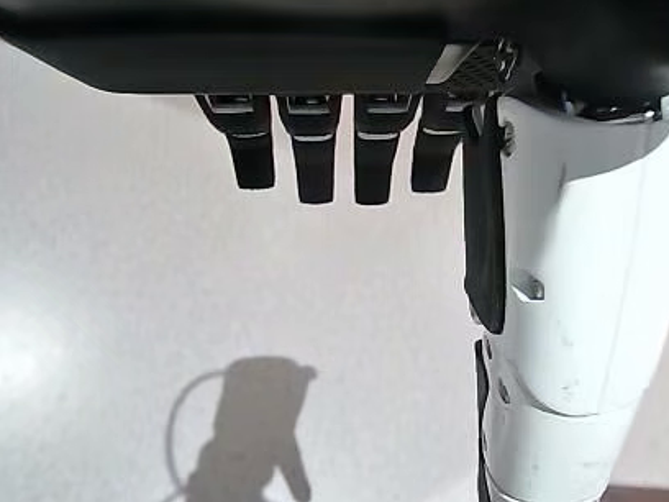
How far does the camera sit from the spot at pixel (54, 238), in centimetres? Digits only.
67.7

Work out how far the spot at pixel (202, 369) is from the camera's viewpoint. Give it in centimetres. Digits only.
62.6

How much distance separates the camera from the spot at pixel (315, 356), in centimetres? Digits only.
65.1

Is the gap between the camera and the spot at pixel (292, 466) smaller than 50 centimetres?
nope

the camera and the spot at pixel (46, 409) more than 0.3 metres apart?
yep

